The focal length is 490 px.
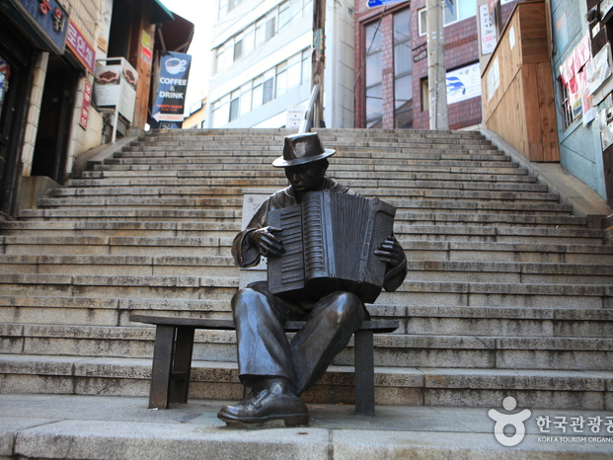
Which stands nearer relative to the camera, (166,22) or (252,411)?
(252,411)

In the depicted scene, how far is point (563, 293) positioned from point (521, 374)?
1594mm

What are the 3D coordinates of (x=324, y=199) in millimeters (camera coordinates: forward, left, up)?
(2959, -107, 182)

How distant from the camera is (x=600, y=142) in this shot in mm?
6872

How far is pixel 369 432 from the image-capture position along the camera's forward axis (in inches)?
88.1

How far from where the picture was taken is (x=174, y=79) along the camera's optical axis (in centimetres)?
1807

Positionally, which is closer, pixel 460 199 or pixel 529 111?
pixel 460 199

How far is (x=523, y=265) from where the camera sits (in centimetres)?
513

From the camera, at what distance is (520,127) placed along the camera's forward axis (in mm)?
9125

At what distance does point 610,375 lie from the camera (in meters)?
3.45

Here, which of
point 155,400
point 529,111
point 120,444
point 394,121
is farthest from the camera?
point 394,121

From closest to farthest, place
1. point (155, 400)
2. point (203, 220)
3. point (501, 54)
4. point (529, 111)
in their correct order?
point (155, 400)
point (203, 220)
point (529, 111)
point (501, 54)

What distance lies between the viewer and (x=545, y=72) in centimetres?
888

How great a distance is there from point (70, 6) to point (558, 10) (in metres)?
8.79

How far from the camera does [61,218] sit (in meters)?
6.69

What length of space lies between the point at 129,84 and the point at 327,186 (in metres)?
9.77

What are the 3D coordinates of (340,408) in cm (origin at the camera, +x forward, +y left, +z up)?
(317, -22, -115)

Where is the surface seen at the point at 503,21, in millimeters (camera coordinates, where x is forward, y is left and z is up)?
(13754, -5540, 5857)

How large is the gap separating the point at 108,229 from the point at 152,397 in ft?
12.3

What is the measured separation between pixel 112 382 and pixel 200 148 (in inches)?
260

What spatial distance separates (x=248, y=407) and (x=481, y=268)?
349 cm

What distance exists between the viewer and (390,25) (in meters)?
25.8

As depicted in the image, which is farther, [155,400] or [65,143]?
[65,143]
